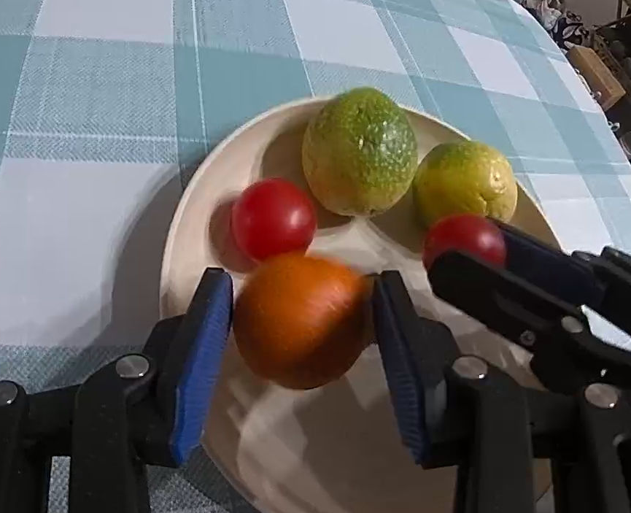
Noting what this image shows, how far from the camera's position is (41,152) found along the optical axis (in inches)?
6.12

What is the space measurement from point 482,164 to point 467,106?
126mm

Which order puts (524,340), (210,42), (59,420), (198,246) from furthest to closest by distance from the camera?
(210,42)
(198,246)
(524,340)
(59,420)

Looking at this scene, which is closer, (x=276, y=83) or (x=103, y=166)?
(x=103, y=166)

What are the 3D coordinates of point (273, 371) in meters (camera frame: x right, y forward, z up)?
(-0.011, 0.121, -0.032)

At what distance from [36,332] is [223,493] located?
0.08 m

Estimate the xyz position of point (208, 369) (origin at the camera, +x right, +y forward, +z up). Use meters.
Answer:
(-0.024, 0.097, -0.026)

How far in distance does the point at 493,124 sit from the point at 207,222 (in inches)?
8.76

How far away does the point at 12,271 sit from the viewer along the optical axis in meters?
0.14

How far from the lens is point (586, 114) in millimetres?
371

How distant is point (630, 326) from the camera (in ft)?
0.48

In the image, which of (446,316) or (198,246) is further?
(446,316)

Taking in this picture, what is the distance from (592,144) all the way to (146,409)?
0.41 meters

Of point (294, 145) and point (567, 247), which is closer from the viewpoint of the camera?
point (294, 145)

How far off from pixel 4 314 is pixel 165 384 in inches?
3.59

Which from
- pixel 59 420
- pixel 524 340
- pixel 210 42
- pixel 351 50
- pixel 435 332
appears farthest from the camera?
pixel 351 50

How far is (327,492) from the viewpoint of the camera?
14.3 cm

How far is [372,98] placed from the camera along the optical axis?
167 mm

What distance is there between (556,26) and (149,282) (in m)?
2.03

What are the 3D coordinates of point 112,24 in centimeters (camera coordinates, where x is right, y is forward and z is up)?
(-10.8, 19.5, 11.7)

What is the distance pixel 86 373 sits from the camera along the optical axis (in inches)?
5.30

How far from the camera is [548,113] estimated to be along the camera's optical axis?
33.2cm

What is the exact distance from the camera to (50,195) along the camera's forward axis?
0.497ft
